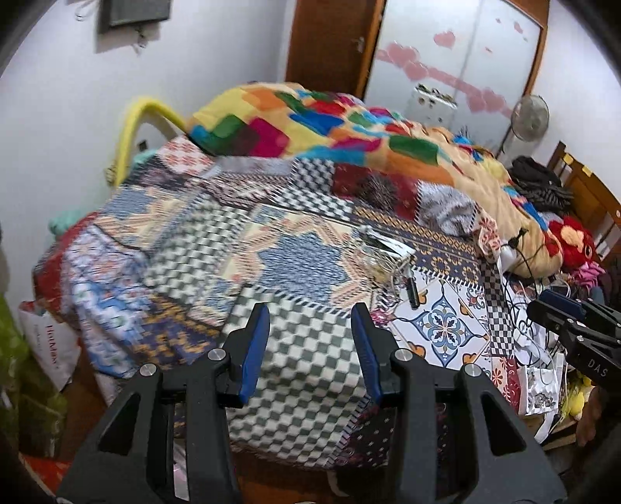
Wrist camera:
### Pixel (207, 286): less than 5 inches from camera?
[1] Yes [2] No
2

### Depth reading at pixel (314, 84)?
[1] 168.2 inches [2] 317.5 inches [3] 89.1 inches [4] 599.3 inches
3

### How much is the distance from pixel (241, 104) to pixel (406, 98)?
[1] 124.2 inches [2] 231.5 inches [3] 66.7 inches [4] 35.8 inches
3

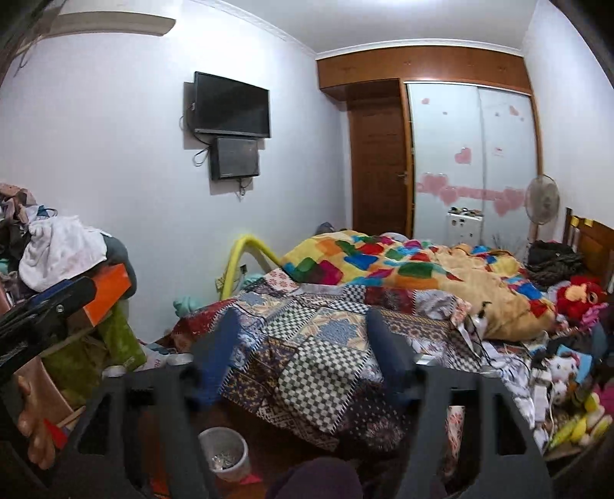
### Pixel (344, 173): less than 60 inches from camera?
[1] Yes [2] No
2

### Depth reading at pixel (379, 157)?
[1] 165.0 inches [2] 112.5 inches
2

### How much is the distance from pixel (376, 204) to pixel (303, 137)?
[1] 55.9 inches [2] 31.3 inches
1

